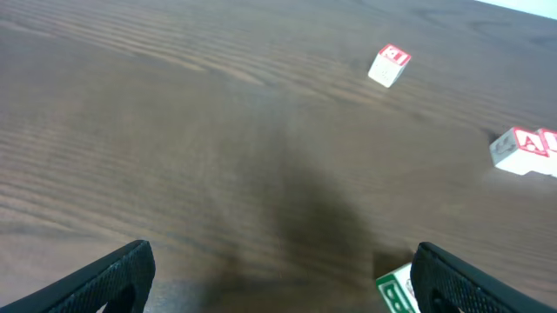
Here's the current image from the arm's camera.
Please find the distance between the white cube at 392,59 and the gripper's fingertips. Round it.
11 inches
Find the distance between the pale cube at 393,283 and the camera. Round it.
7 inches
Does the end effector have to travel left to line up with the pale cube at 393,283? Return a boolean.
False
